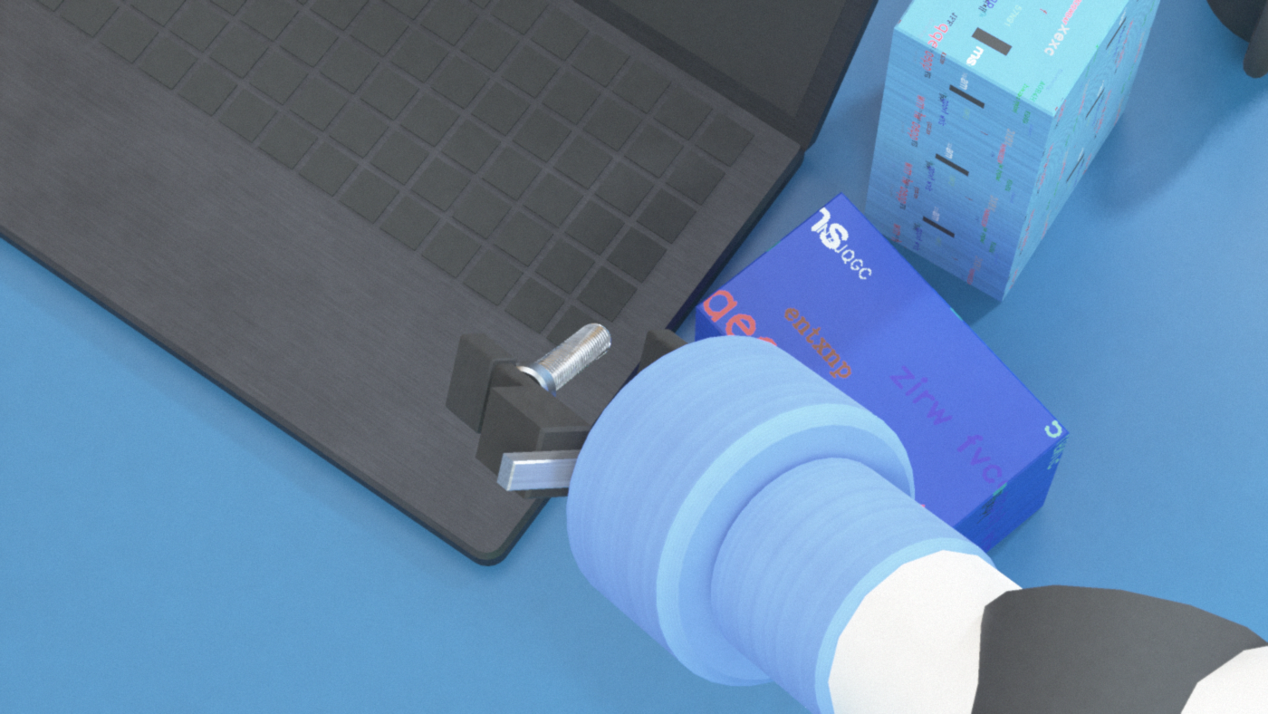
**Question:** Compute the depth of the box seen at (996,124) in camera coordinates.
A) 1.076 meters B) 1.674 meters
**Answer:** A) 1.076 meters

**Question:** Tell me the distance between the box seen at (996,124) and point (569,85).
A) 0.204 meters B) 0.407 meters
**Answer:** A) 0.204 meters

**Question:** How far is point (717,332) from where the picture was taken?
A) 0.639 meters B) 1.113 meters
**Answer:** B) 1.113 meters

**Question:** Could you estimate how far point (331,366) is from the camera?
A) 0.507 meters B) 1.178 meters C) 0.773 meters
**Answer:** B) 1.178 meters

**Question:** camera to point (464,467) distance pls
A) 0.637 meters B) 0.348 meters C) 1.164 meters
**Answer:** C) 1.164 meters

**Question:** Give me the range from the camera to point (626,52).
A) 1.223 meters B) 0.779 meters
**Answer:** A) 1.223 meters

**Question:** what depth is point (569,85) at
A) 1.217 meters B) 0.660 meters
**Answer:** A) 1.217 meters

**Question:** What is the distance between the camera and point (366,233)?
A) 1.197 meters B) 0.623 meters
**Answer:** A) 1.197 meters

